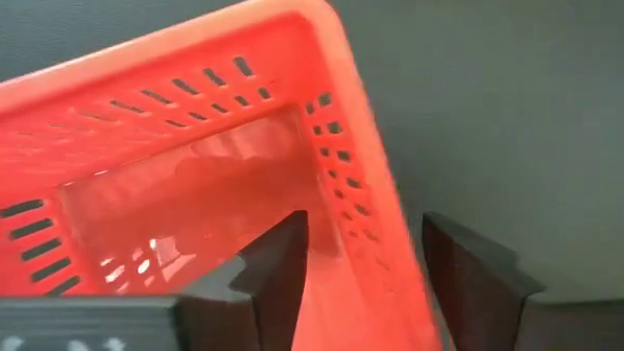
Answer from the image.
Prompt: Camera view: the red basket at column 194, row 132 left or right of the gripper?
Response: Left.

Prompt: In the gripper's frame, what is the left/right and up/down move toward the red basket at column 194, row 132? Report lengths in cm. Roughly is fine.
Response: Left: 7 centimeters, up: 2 centimeters.

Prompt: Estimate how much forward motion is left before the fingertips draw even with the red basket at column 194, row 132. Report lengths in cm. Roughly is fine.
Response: About 3 centimeters.

